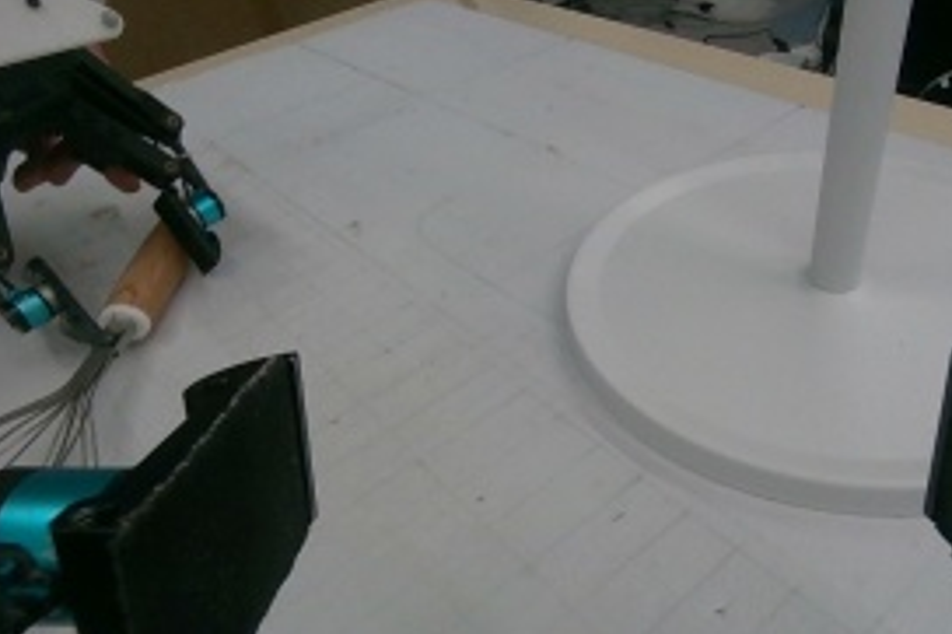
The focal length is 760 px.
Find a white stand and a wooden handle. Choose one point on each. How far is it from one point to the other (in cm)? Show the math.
White stand: at (768, 373), depth ≈ 25.6 cm
Wooden handle: at (155, 271), depth ≈ 33.9 cm
Gap across the image ≈ 25.2 cm
Depth gap = 33.9 - 25.6 = 8.3 cm
Total distance = √(gap across the image² + depth gap²) = √(25.2² + 8.3²) = 26.5 cm
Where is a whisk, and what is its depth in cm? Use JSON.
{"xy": [40, 436], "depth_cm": 29.0}
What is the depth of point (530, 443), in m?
0.26
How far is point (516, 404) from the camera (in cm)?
27.5
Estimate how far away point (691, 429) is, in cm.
24.1
